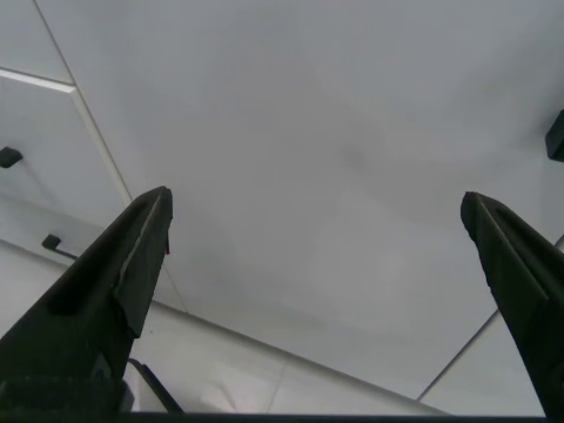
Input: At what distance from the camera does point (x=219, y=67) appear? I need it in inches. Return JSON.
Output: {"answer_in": 10.7}
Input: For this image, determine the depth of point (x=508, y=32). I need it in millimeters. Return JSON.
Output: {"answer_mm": 182}
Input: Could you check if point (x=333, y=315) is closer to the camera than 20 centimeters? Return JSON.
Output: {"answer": false}
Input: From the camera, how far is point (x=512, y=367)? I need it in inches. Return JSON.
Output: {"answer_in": 14.4}
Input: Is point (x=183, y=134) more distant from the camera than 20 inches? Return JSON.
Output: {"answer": false}
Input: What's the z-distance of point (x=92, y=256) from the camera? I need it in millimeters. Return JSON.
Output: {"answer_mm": 91}
